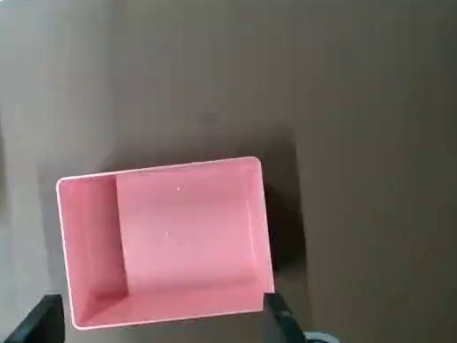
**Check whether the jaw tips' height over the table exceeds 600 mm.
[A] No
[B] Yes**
[A] No

